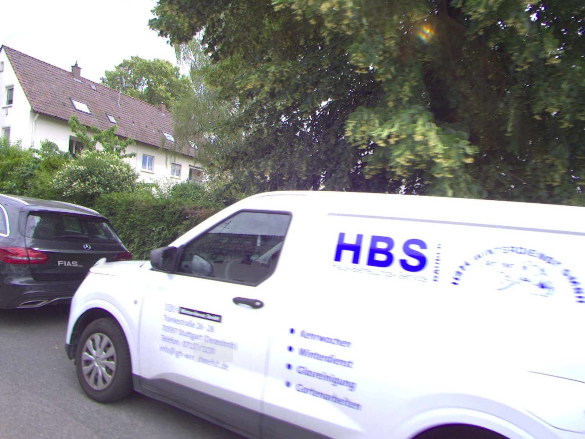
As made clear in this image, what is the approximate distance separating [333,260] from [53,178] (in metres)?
11.9

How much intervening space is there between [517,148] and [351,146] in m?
1.69

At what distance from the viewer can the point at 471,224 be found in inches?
72.8

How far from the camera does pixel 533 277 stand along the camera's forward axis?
5.39 feet

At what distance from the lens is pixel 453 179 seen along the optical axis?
9.72 ft

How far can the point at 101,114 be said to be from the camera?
29609 mm

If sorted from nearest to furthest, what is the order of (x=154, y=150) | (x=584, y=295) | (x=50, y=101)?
(x=584, y=295) < (x=50, y=101) < (x=154, y=150)

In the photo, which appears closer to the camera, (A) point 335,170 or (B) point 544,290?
(B) point 544,290

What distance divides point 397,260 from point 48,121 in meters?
29.7

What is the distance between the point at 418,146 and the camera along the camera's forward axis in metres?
2.71

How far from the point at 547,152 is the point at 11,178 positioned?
15.7 meters

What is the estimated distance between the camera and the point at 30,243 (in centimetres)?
405

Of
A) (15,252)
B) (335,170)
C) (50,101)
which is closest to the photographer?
(15,252)

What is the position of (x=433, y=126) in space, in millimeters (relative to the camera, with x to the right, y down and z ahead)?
(1009, -639, 2558)

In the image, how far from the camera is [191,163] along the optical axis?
1435 inches

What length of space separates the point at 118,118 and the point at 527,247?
34225 millimetres

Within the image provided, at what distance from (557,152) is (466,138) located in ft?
4.87

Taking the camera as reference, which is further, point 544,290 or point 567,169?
point 567,169

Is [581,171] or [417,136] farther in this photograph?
[581,171]

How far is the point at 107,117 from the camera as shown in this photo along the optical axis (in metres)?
29.9

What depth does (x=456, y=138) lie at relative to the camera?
2.70 meters

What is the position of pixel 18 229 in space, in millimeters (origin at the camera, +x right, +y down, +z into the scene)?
(-3061, 106, 4164)

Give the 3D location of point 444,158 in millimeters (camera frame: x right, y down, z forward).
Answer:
(1104, -423, 2593)
